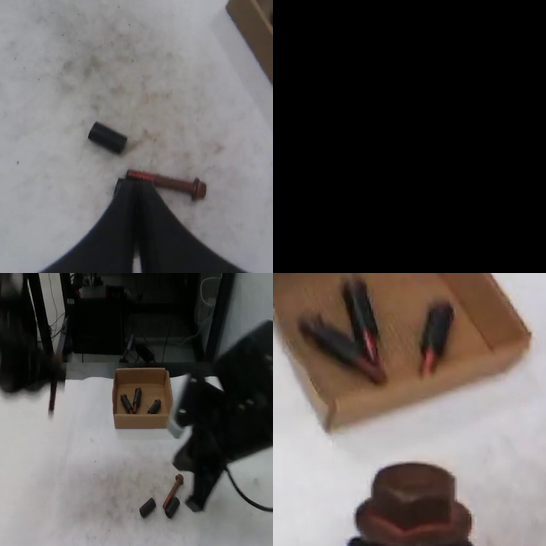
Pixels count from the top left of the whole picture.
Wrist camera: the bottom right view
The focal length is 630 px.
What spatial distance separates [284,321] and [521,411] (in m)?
0.188

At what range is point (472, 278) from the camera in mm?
492

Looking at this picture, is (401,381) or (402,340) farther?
(402,340)

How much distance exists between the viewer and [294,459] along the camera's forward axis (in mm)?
409

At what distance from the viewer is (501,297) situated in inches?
18.61

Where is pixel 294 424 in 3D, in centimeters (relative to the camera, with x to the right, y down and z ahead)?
(-7.7, 1.0, 42.3)

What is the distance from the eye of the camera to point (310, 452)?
415 millimetres

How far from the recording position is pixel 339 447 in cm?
42.2

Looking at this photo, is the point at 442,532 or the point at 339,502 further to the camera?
the point at 339,502

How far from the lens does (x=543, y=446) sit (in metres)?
0.460

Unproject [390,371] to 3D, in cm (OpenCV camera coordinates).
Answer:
(-1.4, -2.8, 46.4)

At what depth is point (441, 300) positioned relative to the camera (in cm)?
51.3

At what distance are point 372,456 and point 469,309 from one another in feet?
0.499

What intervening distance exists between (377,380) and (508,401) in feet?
0.326

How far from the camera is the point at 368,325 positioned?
46.4cm

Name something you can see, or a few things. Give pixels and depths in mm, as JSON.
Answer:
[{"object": "bolt", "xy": [414, 509], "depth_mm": 106}]

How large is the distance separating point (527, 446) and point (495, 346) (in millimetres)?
82

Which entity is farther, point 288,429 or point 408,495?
point 288,429
